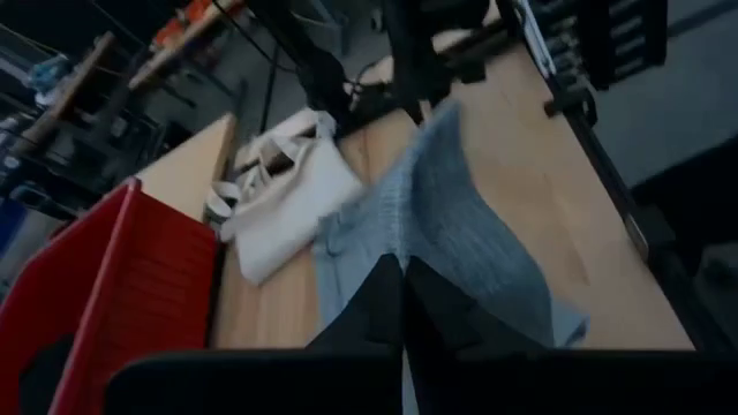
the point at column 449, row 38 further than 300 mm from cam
yes
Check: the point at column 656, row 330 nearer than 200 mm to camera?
no
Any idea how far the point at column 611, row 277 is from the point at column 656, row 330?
64 mm
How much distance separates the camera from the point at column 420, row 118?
556 mm
